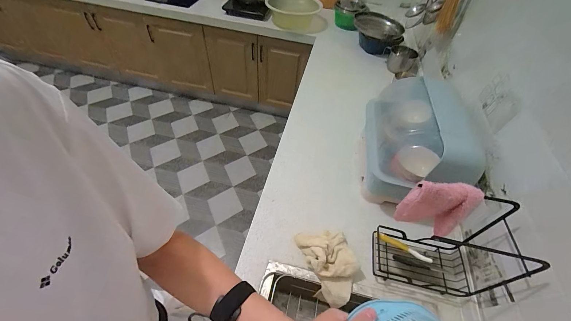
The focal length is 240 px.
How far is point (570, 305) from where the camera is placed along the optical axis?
0.41m

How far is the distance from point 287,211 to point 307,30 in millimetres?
1226

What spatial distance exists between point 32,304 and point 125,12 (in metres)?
2.32

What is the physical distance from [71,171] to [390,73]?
57.13 inches

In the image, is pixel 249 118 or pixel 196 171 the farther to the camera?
pixel 249 118

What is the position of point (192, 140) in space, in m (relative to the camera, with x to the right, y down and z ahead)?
(-0.767, -0.161, 2.003)

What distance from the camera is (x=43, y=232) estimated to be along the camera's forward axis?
188 millimetres

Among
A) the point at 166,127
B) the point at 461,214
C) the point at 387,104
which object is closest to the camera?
the point at 461,214

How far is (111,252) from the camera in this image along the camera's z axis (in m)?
0.24

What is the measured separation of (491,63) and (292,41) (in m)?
1.15

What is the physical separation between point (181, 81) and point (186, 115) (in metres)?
0.30

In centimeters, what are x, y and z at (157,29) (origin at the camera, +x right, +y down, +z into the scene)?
(-96.2, -98.4, 183.1)

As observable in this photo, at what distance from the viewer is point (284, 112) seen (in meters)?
2.05

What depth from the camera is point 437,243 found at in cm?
69.3

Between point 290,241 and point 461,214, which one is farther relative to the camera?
point 290,241

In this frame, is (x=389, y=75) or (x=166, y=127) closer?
(x=389, y=75)

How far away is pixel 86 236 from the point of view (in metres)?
0.22

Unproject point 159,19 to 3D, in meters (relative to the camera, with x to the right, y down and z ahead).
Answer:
(-0.938, -1.044, 1.806)

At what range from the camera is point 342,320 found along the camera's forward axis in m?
0.32

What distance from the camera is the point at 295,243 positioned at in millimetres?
694

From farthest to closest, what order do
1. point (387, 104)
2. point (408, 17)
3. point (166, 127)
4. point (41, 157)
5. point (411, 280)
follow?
point (166, 127)
point (408, 17)
point (387, 104)
point (411, 280)
point (41, 157)

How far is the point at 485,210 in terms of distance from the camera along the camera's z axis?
2.107 ft

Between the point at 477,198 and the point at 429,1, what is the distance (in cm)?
103.2
